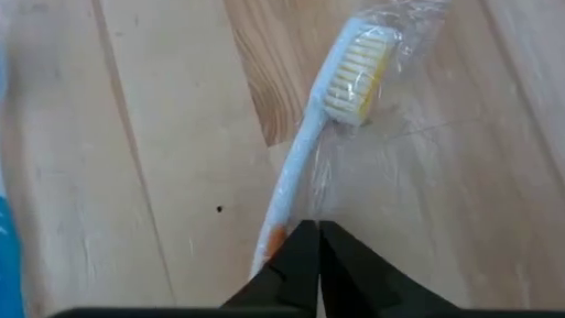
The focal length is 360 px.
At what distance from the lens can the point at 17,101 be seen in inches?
5.08

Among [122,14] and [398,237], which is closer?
[398,237]

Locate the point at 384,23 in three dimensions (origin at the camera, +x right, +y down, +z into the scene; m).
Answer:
(0.031, -0.041, 0.110)

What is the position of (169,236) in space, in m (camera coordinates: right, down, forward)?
(-0.036, 0.025, 0.114)

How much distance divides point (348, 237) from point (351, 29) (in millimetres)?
63

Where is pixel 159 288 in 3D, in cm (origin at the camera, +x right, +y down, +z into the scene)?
(-3.9, 4.2, 11.3)

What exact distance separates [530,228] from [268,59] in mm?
91

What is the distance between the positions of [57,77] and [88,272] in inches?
2.72

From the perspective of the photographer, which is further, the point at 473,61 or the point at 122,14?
the point at 122,14

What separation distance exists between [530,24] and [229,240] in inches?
4.30

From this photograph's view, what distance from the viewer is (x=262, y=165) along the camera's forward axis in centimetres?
11.2

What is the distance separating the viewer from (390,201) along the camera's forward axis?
104mm

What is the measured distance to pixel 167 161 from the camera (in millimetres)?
117

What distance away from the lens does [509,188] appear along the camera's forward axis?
0.099 meters

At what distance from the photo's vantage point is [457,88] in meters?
0.105

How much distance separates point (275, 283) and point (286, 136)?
5.5cm

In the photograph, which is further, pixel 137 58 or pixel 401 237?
pixel 137 58

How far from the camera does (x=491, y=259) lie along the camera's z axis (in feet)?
0.321

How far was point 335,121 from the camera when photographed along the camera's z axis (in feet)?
0.360

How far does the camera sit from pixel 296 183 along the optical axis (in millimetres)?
107
